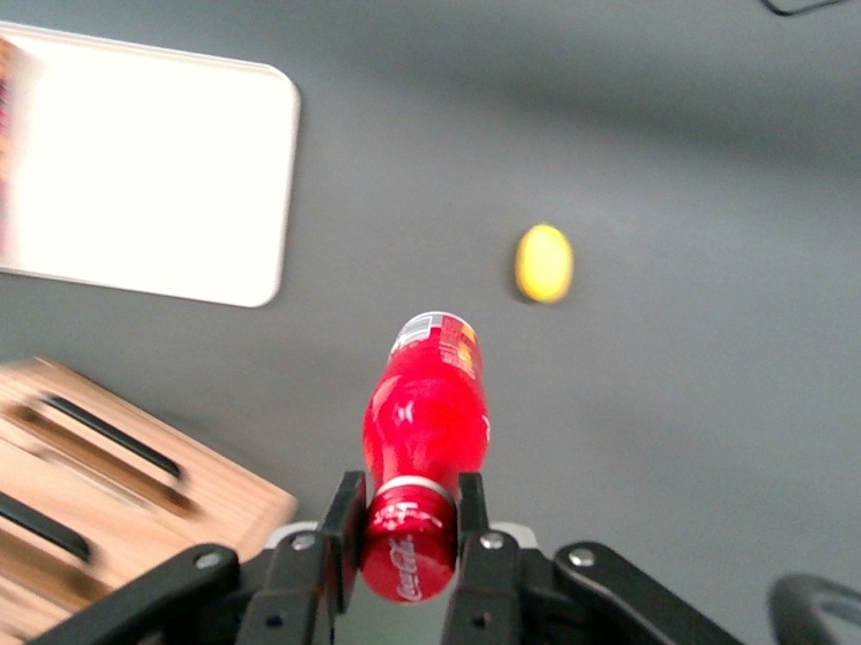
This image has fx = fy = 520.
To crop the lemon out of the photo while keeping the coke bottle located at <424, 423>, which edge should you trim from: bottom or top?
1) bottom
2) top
2
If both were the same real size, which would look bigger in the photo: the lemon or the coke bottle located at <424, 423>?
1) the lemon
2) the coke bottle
2
